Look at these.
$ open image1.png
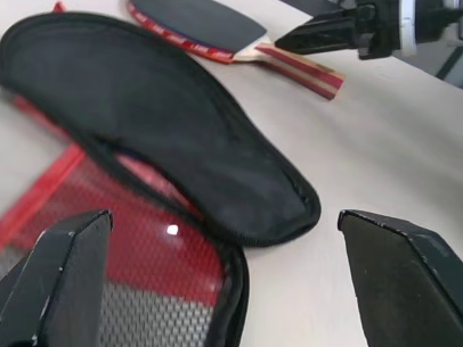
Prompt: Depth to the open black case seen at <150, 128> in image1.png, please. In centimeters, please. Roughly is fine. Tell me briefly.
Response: 31 cm.

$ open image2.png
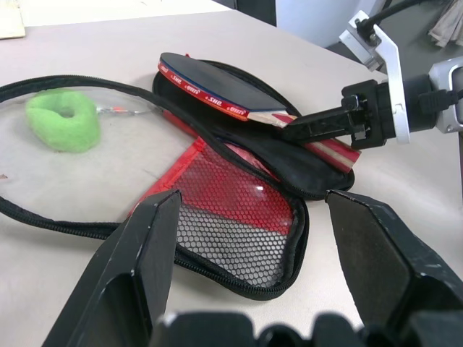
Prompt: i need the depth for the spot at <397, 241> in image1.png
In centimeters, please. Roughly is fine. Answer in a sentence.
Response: Its depth is about 8 cm.

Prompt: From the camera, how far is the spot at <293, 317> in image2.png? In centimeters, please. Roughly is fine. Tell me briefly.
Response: About 18 cm.

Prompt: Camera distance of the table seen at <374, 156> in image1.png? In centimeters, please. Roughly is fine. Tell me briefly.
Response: Estimated at 42 cm.

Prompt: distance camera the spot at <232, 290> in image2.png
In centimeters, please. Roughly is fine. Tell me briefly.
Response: Roughly 17 cm.

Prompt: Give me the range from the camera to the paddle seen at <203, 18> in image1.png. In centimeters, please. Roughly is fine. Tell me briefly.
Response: About 52 cm from the camera.

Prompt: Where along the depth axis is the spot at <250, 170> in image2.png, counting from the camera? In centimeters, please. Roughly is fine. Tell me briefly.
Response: Around 26 cm.

